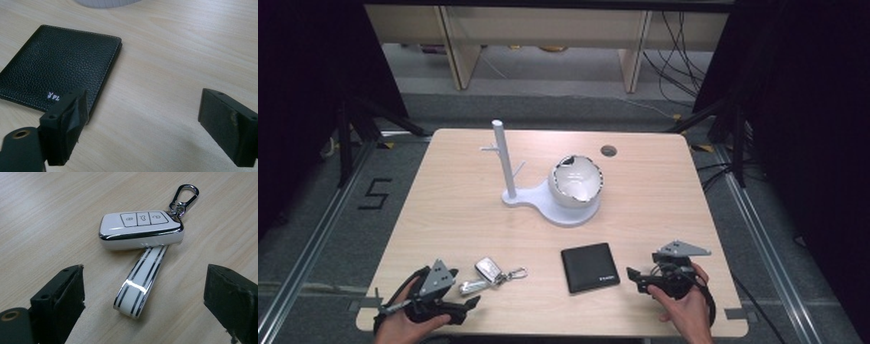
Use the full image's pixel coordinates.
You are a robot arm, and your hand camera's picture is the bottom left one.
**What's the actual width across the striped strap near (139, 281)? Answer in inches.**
about 0.7 inches

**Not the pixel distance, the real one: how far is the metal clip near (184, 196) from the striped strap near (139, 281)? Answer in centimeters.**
about 11.0 centimeters

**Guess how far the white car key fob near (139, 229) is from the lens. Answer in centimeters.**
about 12.5 centimeters

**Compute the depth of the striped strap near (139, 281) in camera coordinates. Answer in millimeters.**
about 115 millimeters

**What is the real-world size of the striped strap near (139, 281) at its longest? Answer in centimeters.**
about 5.3 centimeters

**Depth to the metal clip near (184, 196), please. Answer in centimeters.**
about 17.2 centimeters

